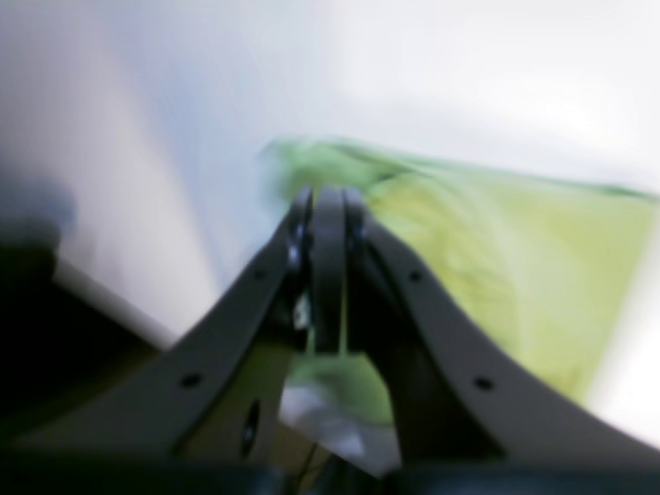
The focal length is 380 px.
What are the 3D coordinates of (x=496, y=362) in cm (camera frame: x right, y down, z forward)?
(2.7, 1.9, 6.1)

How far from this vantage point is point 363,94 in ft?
0.81

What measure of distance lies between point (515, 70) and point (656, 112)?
0.243 feet

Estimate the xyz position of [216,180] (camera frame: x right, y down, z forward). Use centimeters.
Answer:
(-9.0, -5.3, 30.1)

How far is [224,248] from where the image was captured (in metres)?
0.31

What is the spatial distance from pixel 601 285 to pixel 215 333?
0.22m

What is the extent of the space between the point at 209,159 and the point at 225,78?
0.06 meters

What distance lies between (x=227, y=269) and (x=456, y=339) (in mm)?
266

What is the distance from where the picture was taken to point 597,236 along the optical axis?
207mm

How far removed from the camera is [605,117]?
0.653 feet

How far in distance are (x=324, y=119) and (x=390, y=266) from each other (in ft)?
0.65

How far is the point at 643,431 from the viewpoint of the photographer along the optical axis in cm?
21.4

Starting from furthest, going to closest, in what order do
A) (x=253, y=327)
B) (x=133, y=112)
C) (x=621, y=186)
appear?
(x=133, y=112), (x=621, y=186), (x=253, y=327)

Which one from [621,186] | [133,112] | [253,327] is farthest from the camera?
[133,112]

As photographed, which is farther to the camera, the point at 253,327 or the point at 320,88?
the point at 320,88

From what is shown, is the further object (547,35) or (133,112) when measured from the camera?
(133,112)

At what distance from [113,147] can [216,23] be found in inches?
5.77

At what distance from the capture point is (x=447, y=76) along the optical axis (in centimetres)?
22.6

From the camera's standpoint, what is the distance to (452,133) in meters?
0.23

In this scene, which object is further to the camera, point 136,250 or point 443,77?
point 136,250

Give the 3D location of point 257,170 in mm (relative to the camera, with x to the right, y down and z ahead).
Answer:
(-54, -58, 284)

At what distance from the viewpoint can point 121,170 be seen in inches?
13.38

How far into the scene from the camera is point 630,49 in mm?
190
